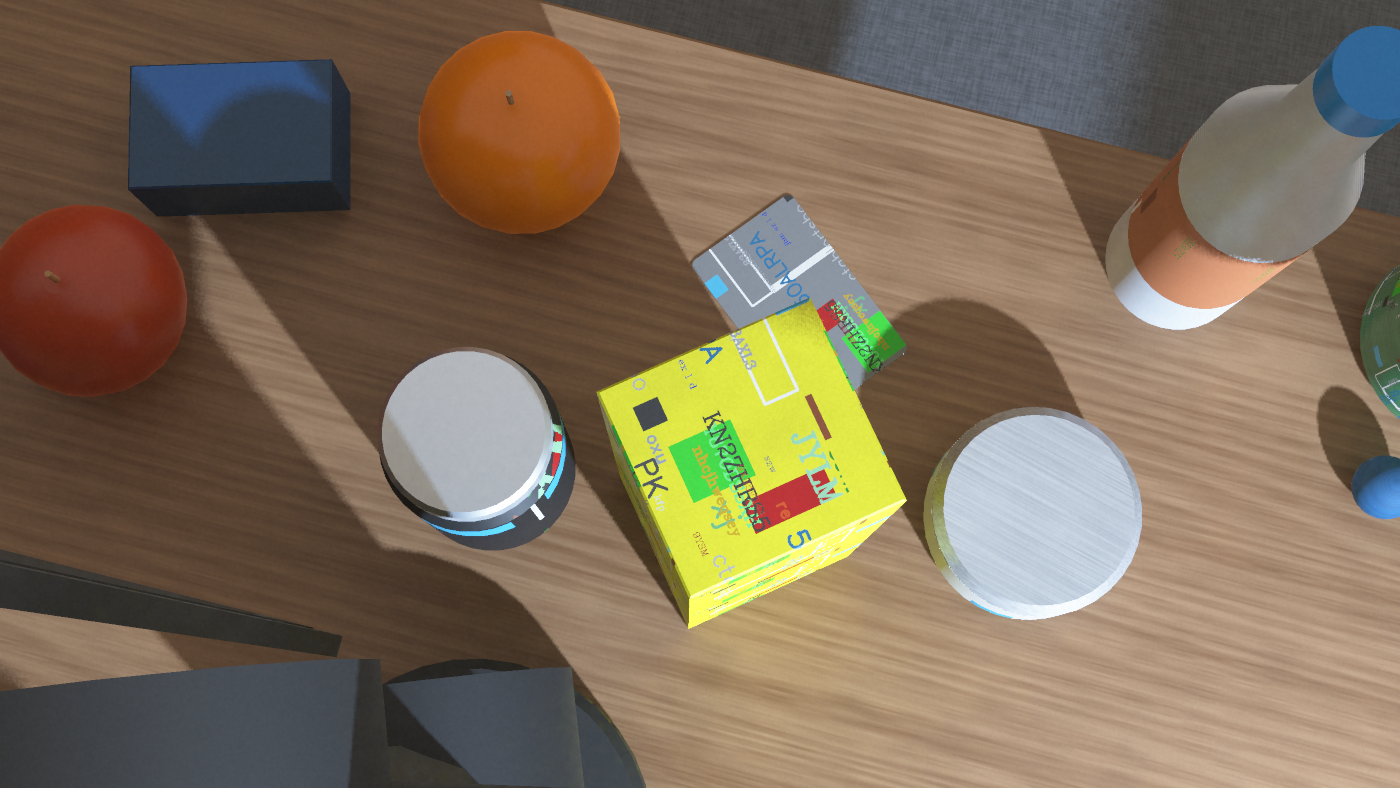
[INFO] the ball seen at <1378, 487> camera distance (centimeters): 72
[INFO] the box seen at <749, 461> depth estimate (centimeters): 54
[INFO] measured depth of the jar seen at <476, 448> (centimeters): 64
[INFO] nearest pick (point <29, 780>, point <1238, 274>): point <29, 780>
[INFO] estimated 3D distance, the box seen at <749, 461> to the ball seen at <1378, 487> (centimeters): 32
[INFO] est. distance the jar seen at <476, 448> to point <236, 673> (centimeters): 31
